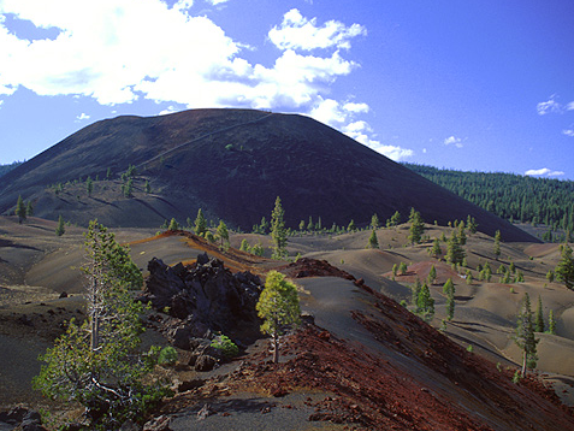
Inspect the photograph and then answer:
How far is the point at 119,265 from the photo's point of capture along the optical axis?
1491 centimetres

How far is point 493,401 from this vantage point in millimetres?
27555

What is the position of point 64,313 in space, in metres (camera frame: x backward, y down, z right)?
(-23.04, 5.65, -12.77)

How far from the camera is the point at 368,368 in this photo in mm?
19924

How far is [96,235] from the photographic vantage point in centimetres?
1431

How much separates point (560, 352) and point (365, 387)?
47.6 meters

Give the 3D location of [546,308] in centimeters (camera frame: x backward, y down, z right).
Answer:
(-7357, 1606, 4432)

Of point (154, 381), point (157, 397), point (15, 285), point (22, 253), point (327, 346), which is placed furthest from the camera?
point (22, 253)

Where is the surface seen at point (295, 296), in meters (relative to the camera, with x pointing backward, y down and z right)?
(-19.07, 3.75, 0.36)

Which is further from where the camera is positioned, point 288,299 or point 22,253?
point 22,253

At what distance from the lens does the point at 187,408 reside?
541 inches

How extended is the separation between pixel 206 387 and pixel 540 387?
36815 millimetres

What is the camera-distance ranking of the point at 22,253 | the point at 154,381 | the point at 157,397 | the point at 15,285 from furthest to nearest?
the point at 22,253 → the point at 15,285 → the point at 154,381 → the point at 157,397

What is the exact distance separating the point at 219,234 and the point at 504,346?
47.7m

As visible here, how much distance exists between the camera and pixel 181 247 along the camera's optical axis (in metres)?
49.4

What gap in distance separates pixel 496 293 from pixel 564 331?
1335cm

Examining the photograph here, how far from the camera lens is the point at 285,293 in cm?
1889

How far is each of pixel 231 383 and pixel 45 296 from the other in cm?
2680

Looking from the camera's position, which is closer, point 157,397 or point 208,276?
point 157,397

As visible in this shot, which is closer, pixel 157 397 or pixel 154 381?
pixel 157 397

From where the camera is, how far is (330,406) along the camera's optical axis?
12.9m

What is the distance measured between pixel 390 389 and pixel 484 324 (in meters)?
52.1

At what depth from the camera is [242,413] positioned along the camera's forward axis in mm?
12561
